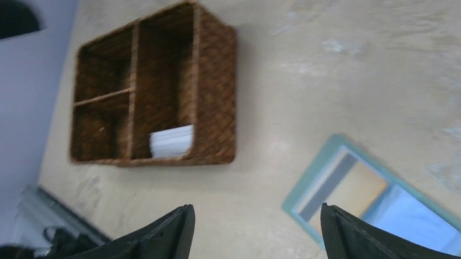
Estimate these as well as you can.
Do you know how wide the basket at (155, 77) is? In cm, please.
19.4 cm

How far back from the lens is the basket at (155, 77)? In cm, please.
38.9 cm

